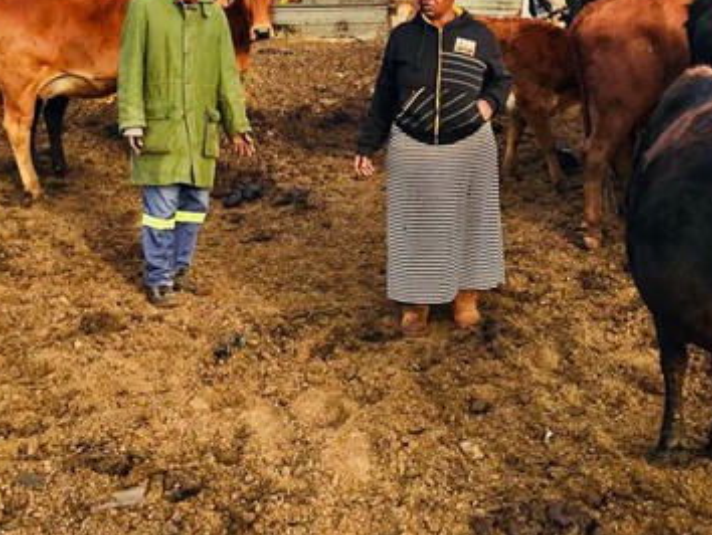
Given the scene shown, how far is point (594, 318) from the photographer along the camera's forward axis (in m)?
6.00

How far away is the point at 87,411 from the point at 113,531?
1.12m

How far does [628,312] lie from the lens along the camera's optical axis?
6066 mm

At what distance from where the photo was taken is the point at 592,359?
18.1 ft

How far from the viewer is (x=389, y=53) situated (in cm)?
563

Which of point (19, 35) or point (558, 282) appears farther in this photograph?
point (19, 35)

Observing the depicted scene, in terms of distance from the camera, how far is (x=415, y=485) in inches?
172

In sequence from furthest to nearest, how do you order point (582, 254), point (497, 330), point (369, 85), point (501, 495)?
point (369, 85) > point (582, 254) > point (497, 330) > point (501, 495)

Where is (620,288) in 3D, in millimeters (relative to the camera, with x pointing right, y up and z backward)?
(1664, -119, -6446)

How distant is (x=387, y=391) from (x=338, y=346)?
67cm

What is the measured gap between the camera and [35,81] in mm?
8652

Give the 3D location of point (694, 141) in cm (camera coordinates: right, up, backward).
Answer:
(126, 47, -374)

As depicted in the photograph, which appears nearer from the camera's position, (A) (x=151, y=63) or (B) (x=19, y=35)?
(A) (x=151, y=63)

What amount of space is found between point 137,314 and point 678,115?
11.7 feet

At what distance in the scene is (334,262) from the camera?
7.28 meters

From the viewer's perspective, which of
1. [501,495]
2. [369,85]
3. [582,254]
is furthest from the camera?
[369,85]

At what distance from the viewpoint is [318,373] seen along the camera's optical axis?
216 inches

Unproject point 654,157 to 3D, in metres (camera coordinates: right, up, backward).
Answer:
(1.18, 0.44, -3.98)

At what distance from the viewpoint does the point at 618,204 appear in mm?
7789

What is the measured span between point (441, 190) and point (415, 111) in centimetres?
47

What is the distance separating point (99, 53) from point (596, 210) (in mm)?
4484

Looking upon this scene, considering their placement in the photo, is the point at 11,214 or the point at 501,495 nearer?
the point at 501,495

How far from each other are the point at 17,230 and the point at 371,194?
300 centimetres
